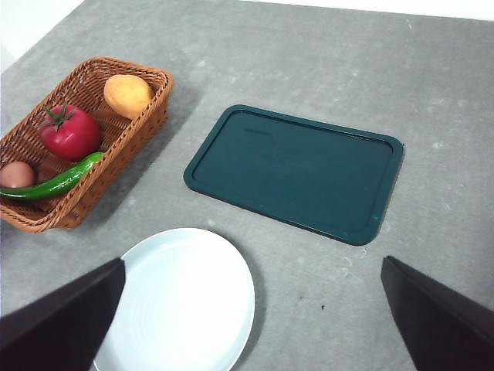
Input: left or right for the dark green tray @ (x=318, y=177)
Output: right
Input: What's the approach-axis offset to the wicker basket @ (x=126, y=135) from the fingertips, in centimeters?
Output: 36.0 centimeters
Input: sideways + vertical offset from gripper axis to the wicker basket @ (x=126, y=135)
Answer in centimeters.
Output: left by 17.2 centimeters / down by 3.7 centimeters
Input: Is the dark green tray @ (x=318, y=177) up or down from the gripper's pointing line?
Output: down
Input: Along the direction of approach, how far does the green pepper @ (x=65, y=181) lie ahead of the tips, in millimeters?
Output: 342 millimeters
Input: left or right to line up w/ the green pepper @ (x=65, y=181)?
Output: left
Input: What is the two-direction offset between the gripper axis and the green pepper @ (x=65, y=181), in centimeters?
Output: left by 25.5 centimeters / down by 9.6 centimeters
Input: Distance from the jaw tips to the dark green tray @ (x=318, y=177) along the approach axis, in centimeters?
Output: 31.7 centimeters
